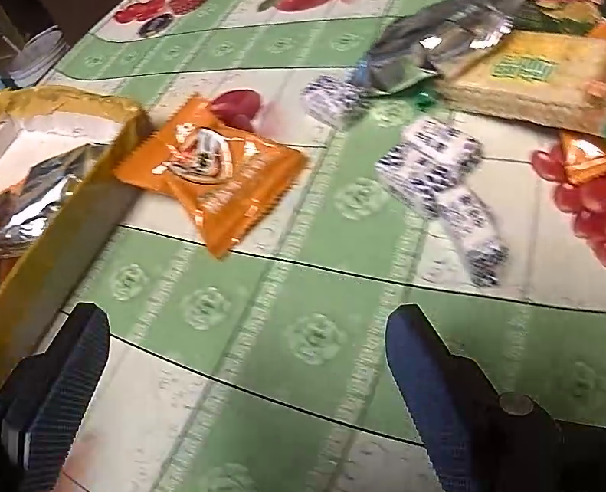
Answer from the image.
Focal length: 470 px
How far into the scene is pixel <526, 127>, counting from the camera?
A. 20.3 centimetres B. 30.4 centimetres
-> A
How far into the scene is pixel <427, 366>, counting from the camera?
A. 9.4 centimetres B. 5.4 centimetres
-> A
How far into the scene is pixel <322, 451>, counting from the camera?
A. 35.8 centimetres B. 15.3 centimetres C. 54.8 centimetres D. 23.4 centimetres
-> B
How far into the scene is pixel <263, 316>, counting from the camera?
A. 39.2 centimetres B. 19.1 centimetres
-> B
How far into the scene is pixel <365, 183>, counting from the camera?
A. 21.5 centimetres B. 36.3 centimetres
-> A
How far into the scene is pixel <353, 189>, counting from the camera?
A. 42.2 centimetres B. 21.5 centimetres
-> B
